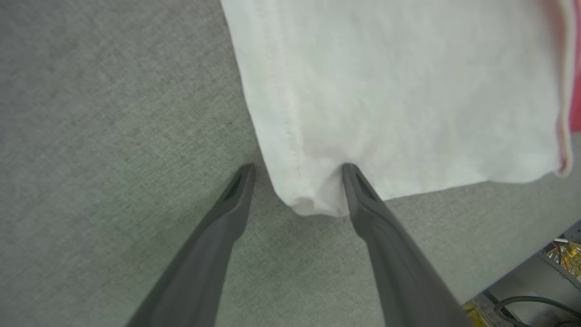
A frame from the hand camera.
Depth-wise, how much farther is point [430, 192] than point [135, 66]?
A: 1 centimetre B: 3 centimetres
B
Any idea how far point [156, 28] is from point [430, 192]?
A: 13 centimetres B: 9 centimetres C: 6 centimetres D: 19 centimetres
A
Calculate the distance from point [170, 96] to point [345, 311].
A: 14 centimetres B: 22 centimetres
A
I'm trying to figure out if point [156, 28] or point [345, 311] is closer to the camera. Which?
A: point [345, 311] B: point [156, 28]
B
Not the pixel distance, the real one: how far is point [160, 120] from point [278, 103]? Round it.
4 centimetres
what is distance of point [160, 120] to the camera
A: 2 centimetres B: 4 centimetres C: 8 centimetres
C
How far from the camera would you say point [278, 103] is?
A: 5 centimetres B: 8 centimetres
B
What is the distance between the camera and point [170, 96]?
A: 66 centimetres B: 8 centimetres C: 32 centimetres D: 16 centimetres
B
